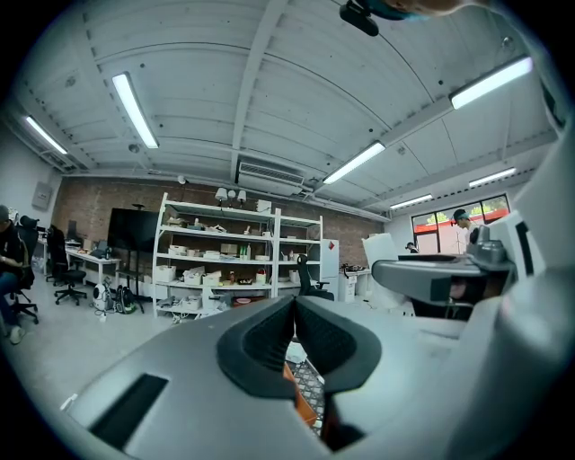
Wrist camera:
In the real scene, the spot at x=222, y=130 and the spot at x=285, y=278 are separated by 275.9 cm, point to point.
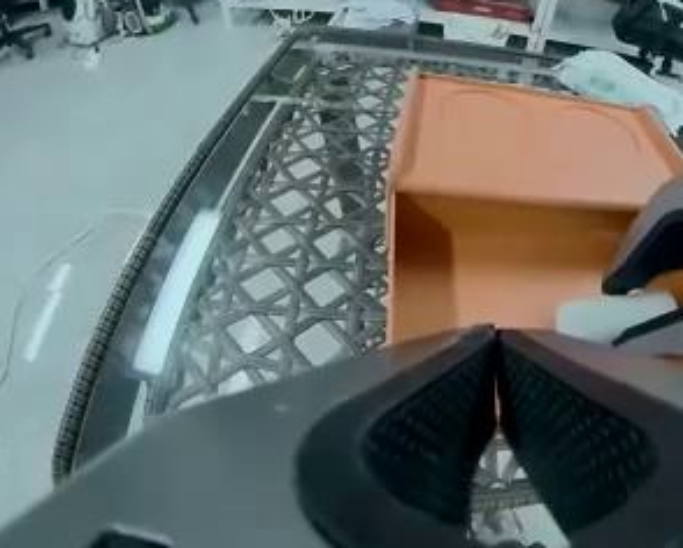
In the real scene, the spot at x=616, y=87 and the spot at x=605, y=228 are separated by 27.3 cm, point to point.
